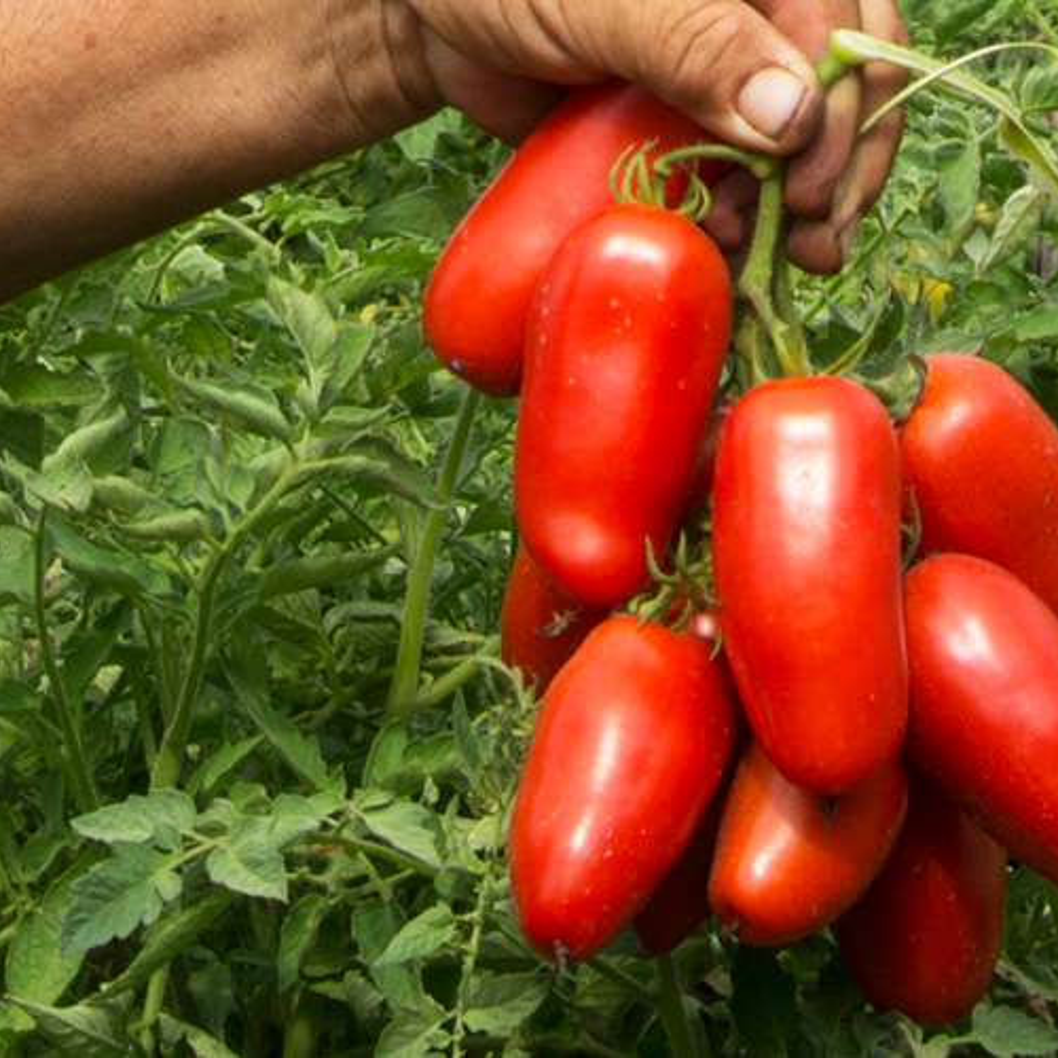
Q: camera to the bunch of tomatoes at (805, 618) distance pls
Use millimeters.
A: It's about 681 millimeters away.
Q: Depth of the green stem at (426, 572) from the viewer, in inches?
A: It's roughly 34.8 inches from the lens.
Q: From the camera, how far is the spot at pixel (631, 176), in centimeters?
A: Approximately 73.2 centimeters.
